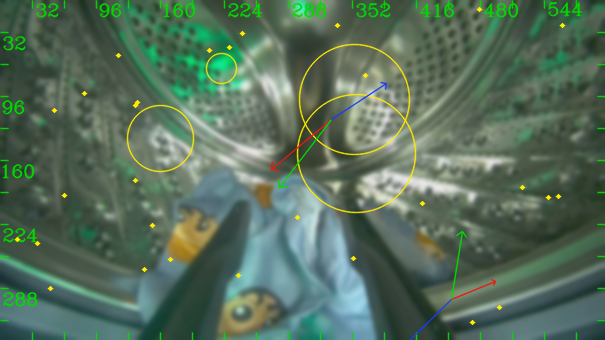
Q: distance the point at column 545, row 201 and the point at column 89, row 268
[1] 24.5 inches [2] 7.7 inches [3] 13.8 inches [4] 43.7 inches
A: 3
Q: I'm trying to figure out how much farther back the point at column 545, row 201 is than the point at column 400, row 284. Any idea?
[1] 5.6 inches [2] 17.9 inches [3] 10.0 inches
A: 1
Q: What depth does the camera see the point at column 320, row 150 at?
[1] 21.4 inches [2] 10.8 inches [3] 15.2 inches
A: 3
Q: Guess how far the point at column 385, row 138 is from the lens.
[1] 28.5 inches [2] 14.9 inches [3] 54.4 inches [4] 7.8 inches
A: 2
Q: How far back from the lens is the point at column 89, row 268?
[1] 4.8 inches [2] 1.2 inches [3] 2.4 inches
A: 1
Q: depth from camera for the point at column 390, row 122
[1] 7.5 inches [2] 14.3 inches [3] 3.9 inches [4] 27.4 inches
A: 2
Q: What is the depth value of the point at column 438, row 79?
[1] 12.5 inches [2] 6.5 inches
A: 1
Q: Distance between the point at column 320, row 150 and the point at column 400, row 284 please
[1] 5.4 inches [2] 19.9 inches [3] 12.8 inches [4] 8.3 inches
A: 3
